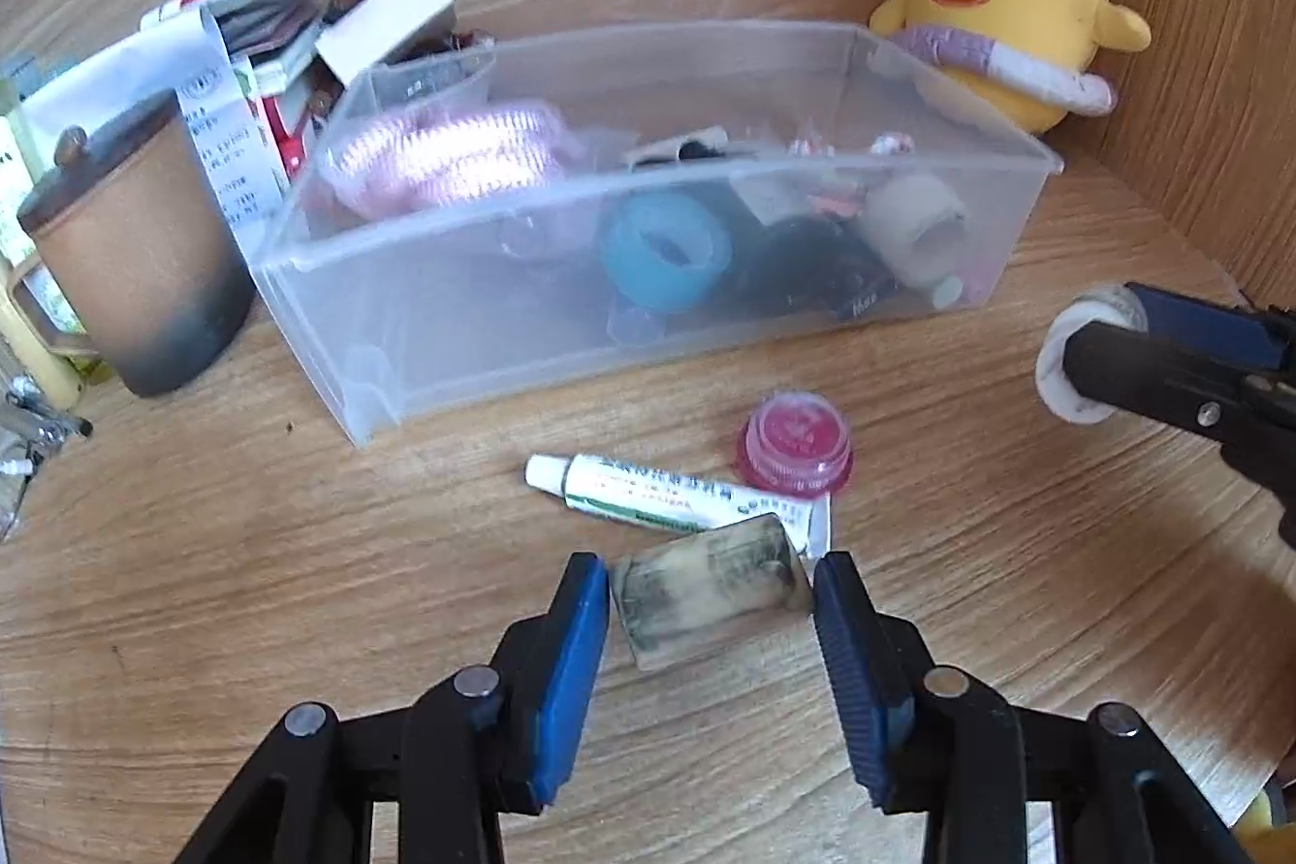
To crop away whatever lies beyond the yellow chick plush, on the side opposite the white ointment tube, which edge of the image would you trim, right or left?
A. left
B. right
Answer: B
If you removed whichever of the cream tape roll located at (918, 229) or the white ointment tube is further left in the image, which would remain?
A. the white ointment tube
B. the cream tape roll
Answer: B
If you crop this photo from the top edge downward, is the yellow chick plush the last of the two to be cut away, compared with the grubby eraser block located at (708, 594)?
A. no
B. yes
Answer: A
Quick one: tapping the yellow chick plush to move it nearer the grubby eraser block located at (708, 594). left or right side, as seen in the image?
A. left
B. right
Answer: B
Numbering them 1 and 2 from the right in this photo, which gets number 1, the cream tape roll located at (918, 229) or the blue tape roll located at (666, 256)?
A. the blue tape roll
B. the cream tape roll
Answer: B
